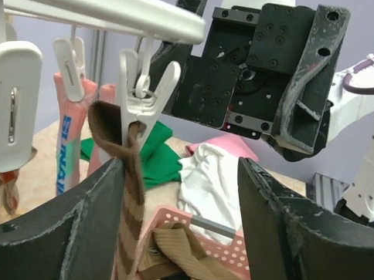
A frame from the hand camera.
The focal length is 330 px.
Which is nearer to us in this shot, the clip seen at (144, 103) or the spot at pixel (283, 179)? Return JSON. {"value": "clip seen at (144, 103)"}
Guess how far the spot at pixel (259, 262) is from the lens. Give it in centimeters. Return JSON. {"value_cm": 10.7}
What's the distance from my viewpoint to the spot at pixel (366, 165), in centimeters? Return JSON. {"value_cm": 57.6}
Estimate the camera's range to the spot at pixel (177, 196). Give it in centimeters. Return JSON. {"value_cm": 76.6}
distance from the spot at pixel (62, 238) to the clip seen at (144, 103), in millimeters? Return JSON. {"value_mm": 110}
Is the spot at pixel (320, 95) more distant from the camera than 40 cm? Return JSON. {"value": false}
